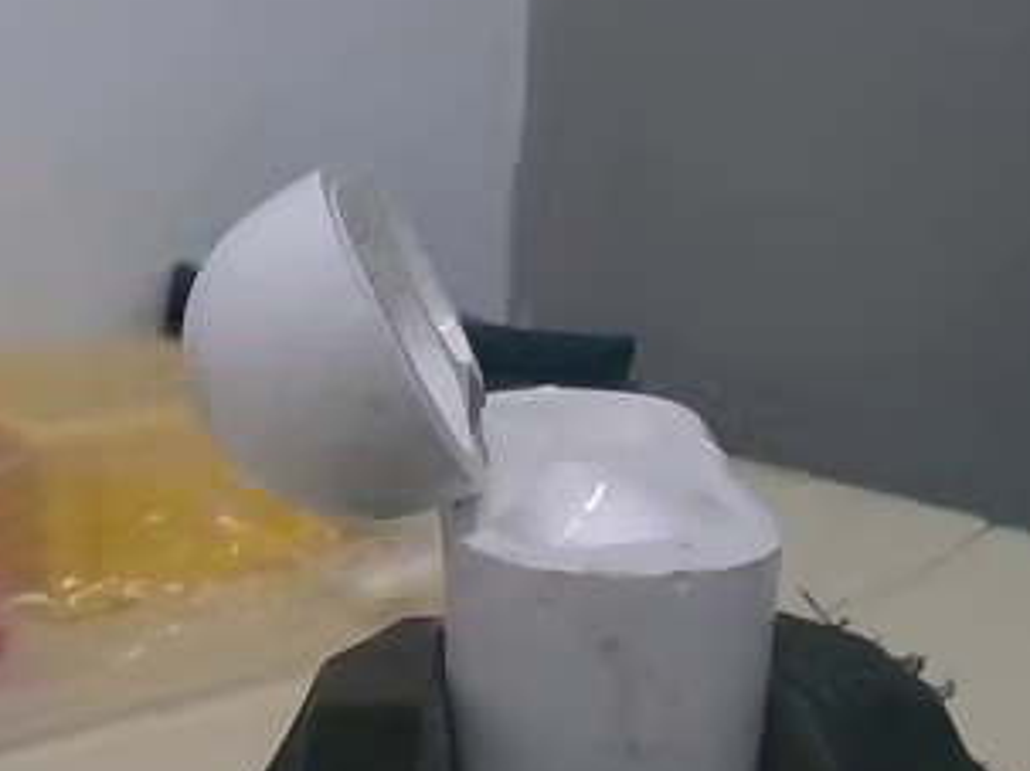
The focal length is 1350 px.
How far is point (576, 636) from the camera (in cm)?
7.5
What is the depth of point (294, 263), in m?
0.07
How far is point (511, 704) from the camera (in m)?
0.08
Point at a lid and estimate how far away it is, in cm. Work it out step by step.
Pixel: (334, 371)
Endpoints: (252, 211), (404, 515)
Size in pixels = √((404 − 252)² + (515 − 211)²) = 340 px
Physical size ≈ 2.0 cm
Distance from the camera = focal length × physical size / size in pixels = 1350 × 2.0 / 340 = 7.9 cm
